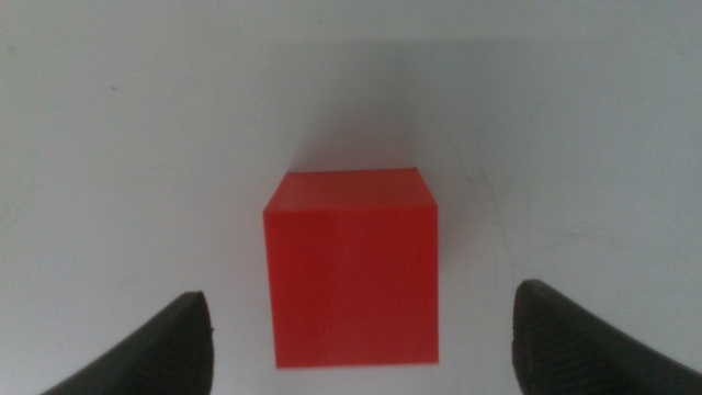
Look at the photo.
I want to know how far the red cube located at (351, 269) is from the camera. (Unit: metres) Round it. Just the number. 0.14
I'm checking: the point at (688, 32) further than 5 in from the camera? Yes
